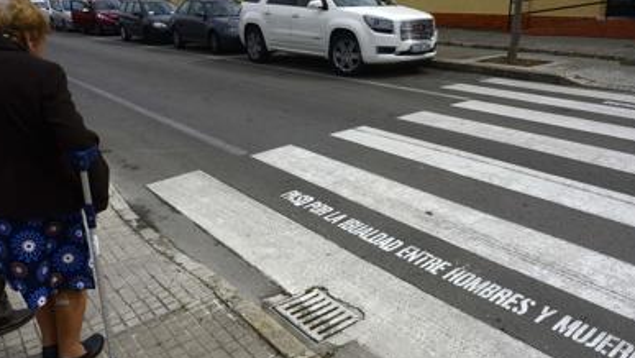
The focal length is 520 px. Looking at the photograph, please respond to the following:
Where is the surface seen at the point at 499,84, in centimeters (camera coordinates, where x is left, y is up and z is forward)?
(-347, 180, 952)

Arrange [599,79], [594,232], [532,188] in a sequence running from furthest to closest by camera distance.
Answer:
[599,79] > [532,188] > [594,232]

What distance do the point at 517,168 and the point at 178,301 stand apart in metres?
3.62

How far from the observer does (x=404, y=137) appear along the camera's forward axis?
21.1 feet

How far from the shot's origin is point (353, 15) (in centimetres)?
1030

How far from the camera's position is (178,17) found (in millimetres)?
16927

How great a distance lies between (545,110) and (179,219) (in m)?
5.49

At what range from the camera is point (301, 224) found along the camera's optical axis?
4.40 m

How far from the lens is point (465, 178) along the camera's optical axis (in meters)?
5.06

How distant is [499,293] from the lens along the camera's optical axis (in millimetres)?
3271

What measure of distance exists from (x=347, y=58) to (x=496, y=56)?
3755 mm

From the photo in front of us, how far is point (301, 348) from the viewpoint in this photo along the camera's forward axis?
280 centimetres

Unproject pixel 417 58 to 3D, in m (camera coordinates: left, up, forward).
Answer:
(-2.07, 2.49, 10.39)

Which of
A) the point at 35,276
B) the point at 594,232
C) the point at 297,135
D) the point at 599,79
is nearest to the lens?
the point at 35,276

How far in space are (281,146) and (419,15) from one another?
18.6ft

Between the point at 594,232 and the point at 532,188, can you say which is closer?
the point at 594,232

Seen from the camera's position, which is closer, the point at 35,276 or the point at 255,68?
the point at 35,276

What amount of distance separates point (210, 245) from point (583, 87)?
773cm

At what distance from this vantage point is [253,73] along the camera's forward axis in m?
11.8

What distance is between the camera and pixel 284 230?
4.31m

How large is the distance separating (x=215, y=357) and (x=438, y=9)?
1778 cm

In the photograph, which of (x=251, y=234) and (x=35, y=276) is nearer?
(x=35, y=276)

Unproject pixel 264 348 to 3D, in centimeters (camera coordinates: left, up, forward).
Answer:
(27, -90, 282)
